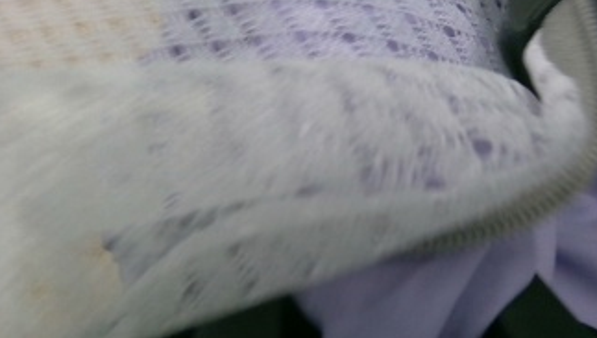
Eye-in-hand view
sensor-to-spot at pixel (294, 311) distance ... 3 inches
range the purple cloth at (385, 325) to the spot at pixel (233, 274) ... 1 inch
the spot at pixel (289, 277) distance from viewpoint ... 3 inches
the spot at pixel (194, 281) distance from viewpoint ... 3 inches
